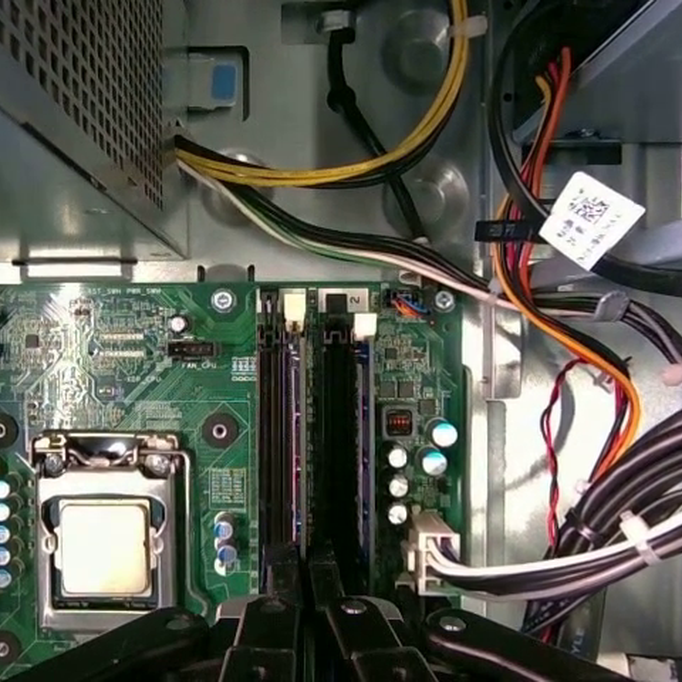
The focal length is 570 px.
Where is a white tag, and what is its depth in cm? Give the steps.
Pixel: (593, 213)
Edges: (556, 201), (618, 241)
Span in the image = sqrt((618 - 556)**2 + (241 - 201)**2) = 74 px
Real span ~ 1.3 cm
Depth = focal length * real span / span in the image = 570 * 1.3 / 74 = 10.0 cm
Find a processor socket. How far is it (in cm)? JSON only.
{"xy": [103, 546], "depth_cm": 18.3}
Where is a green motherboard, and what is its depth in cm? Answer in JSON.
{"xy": [101, 357], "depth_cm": 18.9}
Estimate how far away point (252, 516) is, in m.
0.19
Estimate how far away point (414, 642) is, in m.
0.10
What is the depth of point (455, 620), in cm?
10.3
